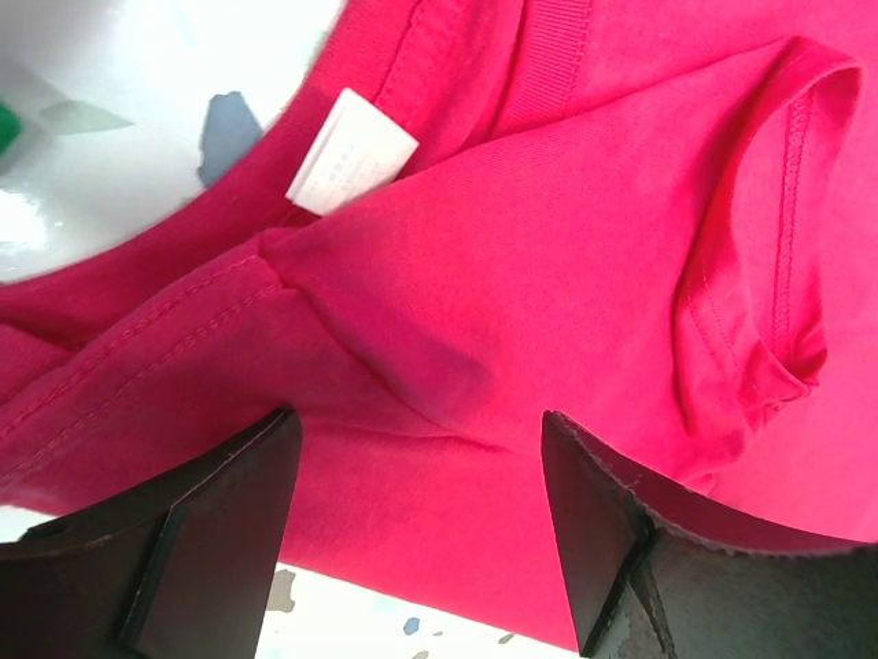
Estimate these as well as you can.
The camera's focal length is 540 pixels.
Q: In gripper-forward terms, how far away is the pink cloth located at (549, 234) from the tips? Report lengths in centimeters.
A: 4.1
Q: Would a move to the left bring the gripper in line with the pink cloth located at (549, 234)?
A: no
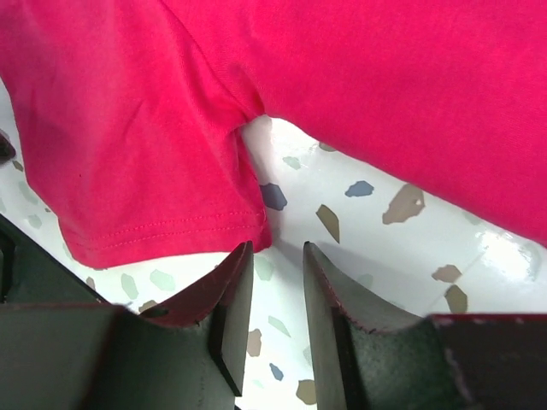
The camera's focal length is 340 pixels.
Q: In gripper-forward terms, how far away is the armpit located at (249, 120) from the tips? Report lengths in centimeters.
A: 4.0
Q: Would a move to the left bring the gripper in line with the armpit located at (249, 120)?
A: yes
